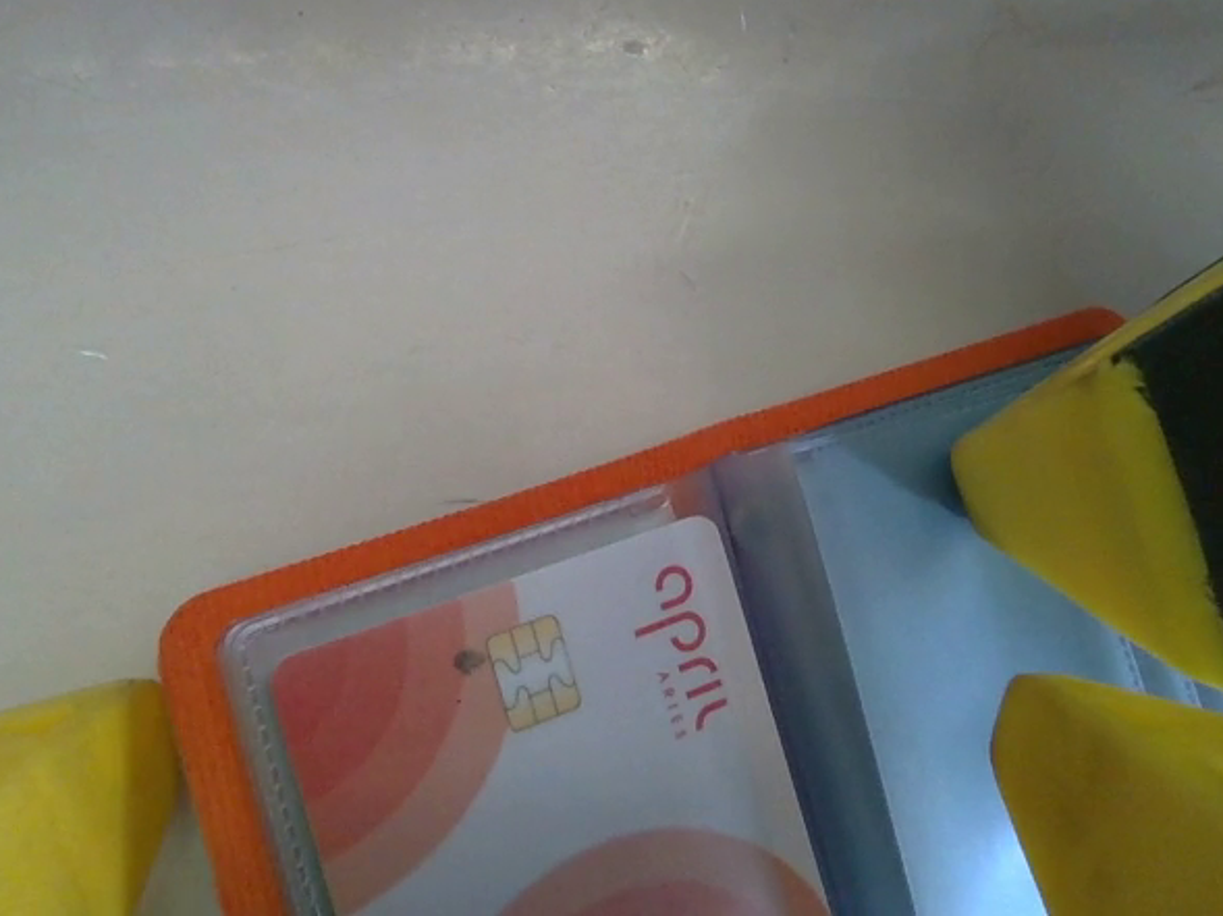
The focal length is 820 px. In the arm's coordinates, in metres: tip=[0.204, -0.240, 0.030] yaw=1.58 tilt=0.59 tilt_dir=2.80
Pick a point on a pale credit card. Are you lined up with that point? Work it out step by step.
Pale credit card: pixel (588, 752)
Spot straight below the gripper: (575, 710)
Error right in the picture ≈ 0.001 m
Error up in the picture ≈ -0.005 m
Picture right, in the arm's axes = (cos(yaw), sin(yaw)) = (cos(1.58), sin(1.58)) = (-0.009, 1.000)
Picture up, in the arm's axes = (-sin(yaw), cos(yaw)) = (-1.000, -0.009)
Move = error right * picture right + error up * picture up = 0.001 * (-0.009, 1.000) + (-0.005) * (-1.000, -0.009) = (0.005, 0.001) m
New position = tip + move = (0.204, -0.240) + (0.005, 0.001) = (0.209, -0.239) m
Distance to move = sqrt(0.005^2 + 0.001^2) = 0.005 m
Lined up (within 0.02 m)? 0.005 < 0.02, so yes
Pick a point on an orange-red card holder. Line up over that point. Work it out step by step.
Orange-red card holder: pixel (881, 605)
Spot straight below the gripper: (575, 710)
Error right in the picture ≈ 0.042 m
Error up in the picture ≈ 0.010 m
Picture right, in the arm's axes = (cos(yaw), sin(yaw)) = (cos(1.58), sin(1.58)) = (-0.009, 1.000)
Picture up, in the arm's axes = (-sin(yaw), cos(yaw)) = (-1.000, -0.009)
Move = error right * picture right + error up * picture up = 0.042 * (-0.009, 1.000) + 0.010 * (-1.000, -0.009) = (-0.010, 0.042) m
New position = tip + move = (0.204, -0.240) + (-0.010, 0.042) = (0.194, -0.198) m
Distance to move = sqrt((-0.010)^2 + 0.042^2) = 0.043 m
Lined up to begin with (within 0.02 m)? 0.043 >= 0.02, so no
